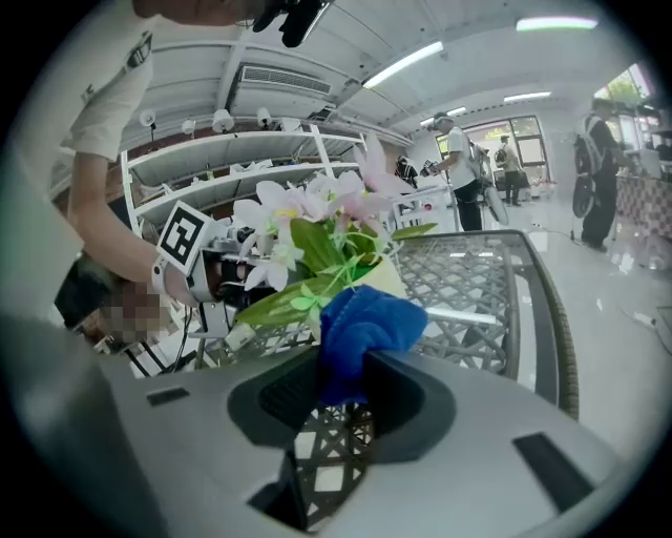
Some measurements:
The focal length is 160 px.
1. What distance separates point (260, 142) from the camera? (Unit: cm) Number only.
132
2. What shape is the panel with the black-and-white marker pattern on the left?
Square
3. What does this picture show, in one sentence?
It shows a wide-angle view of a gripper holding a blue cloth beside pink flowers in a bright indoor room with people in it.
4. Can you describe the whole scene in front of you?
My gripper is holding a bunched blue cloth next to a potted plant with pale pink flowers, over a table with a woven lattice pattern. A person stands close by on the left, holding a device with a black-and-white marker on it. Behind them are white shelves, and several other people are standing in a bright room with a shiny floor.
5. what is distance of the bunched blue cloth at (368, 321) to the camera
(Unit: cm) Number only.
9
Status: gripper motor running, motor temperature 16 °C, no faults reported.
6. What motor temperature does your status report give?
The motor temperature is 16 °C.
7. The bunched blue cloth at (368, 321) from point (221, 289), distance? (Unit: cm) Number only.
17
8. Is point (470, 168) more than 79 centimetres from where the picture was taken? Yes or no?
Yes.
